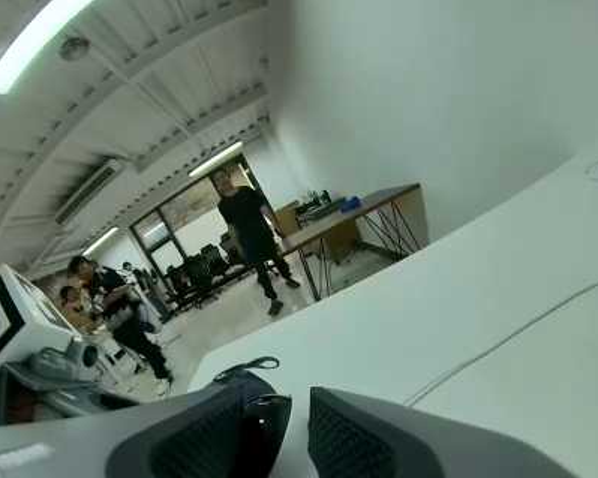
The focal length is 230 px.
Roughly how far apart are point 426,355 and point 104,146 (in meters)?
3.569

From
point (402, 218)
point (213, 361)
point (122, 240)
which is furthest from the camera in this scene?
point (122, 240)

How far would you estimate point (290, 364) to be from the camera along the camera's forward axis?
0.957 ft

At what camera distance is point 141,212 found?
13.044 ft

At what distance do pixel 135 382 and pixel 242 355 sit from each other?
3.039 metres

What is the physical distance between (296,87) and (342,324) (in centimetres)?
264.3

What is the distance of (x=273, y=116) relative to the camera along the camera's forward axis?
368.1 cm

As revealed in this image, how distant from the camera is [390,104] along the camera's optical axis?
48.06 inches

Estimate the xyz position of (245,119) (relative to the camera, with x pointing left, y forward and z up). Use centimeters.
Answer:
(92.2, 387.2, 216.3)

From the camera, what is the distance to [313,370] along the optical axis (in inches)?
10.16

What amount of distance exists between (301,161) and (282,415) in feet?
12.102

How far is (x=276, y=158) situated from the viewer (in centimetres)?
428.9

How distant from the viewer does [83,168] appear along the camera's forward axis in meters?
2.287

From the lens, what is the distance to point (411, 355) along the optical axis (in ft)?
0.690

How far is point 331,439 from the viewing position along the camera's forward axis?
68 millimetres

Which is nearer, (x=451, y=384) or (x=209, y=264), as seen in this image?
(x=451, y=384)

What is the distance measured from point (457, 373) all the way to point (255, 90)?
3.969 m

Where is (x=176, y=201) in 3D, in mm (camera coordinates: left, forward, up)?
(2383, 4143, 798)

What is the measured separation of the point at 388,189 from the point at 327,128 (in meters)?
0.944

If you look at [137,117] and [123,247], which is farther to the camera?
[123,247]

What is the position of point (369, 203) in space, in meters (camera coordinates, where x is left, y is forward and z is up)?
(-0.469, 1.515, 0.246)

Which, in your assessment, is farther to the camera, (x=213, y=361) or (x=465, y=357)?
(x=213, y=361)

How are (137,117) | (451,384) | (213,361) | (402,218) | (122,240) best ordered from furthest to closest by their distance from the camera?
(122,240) > (137,117) > (402,218) > (213,361) > (451,384)
